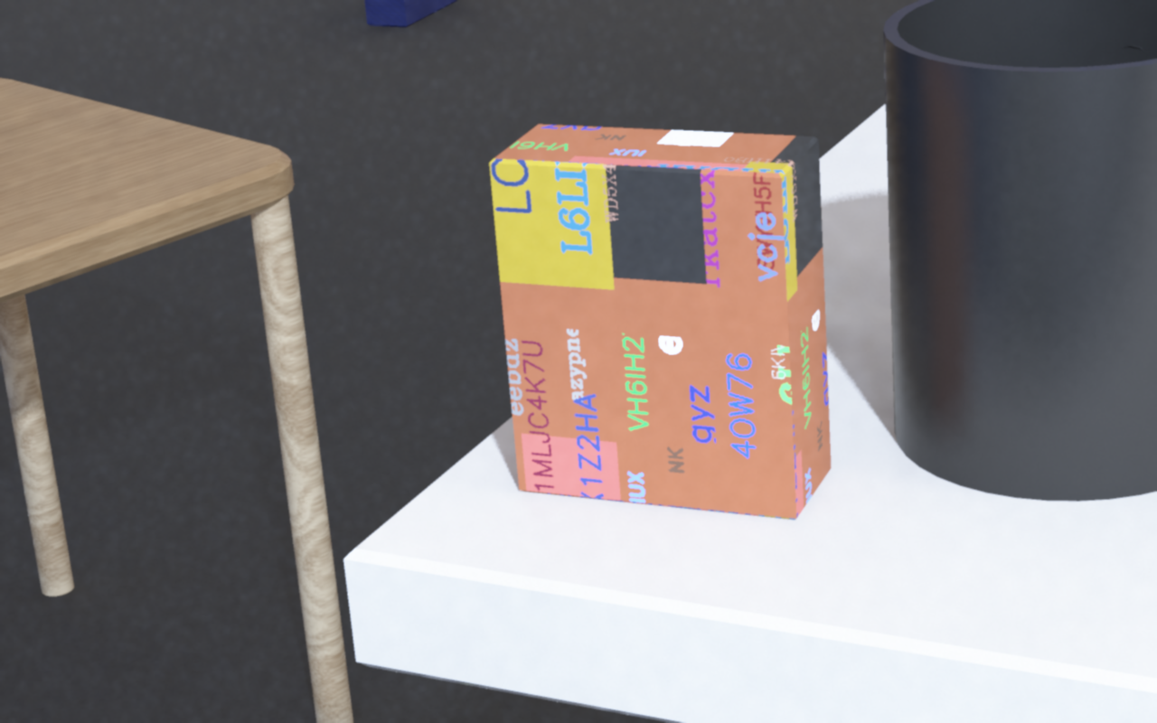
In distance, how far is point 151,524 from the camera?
2.28 metres

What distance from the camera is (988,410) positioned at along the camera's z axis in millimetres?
544

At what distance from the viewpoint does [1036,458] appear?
0.54 m

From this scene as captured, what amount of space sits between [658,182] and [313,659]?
4.586 ft

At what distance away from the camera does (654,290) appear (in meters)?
0.54

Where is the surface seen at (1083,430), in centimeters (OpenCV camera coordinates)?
(11.0, 1.5, 53.9)

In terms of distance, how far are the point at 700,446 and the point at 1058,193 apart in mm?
96

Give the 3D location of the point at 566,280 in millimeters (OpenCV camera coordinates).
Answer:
(-3, -18, 544)

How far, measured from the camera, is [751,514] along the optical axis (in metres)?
0.55

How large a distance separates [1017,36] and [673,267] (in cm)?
11.2

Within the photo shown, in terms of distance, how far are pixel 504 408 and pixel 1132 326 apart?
6.396 feet

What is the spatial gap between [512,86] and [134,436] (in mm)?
1237

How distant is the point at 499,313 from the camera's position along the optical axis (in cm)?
271.8

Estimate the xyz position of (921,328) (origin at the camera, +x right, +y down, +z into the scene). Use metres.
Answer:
(0.077, -0.007, 0.553)

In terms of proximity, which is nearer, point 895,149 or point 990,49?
point 895,149

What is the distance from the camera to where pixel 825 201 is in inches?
29.39

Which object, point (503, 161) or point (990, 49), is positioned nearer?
point (503, 161)

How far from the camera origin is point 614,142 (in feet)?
1.79

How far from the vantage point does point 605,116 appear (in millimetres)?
3388

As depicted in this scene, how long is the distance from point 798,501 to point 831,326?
0.376 ft

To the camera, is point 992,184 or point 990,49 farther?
point 990,49
